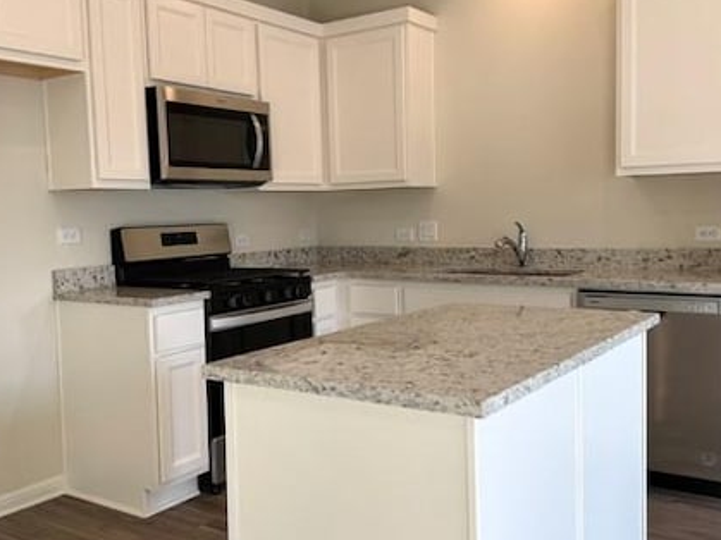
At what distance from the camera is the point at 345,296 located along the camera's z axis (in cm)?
428

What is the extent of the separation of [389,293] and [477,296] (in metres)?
0.53

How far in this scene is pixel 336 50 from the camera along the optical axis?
4.47 metres

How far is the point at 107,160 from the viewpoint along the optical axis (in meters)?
3.26

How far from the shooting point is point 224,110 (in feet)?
12.3

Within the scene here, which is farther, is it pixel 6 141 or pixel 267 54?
pixel 267 54

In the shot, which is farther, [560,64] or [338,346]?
[560,64]

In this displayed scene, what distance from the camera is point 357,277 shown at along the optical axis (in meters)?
4.24

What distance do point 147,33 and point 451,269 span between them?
6.87 ft

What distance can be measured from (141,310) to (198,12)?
1469mm

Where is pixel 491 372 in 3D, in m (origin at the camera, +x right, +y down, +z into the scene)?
(0.26, 0.20, 1.57)

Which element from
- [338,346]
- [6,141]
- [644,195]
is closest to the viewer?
[338,346]

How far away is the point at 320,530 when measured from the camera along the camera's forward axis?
5.29ft

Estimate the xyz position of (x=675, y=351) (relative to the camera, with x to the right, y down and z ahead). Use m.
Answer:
(1.34, 0.35, 3.37)

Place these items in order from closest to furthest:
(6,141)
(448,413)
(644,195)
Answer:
1. (448,413)
2. (6,141)
3. (644,195)

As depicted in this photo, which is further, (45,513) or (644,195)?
(644,195)

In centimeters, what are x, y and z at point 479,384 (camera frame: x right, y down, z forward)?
(22, 21, 146)

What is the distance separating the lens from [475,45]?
172 inches

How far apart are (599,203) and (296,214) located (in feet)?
6.01

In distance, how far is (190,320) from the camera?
3302mm

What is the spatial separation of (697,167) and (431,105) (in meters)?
1.55

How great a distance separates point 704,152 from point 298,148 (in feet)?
6.77

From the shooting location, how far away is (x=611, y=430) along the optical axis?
2.09 metres
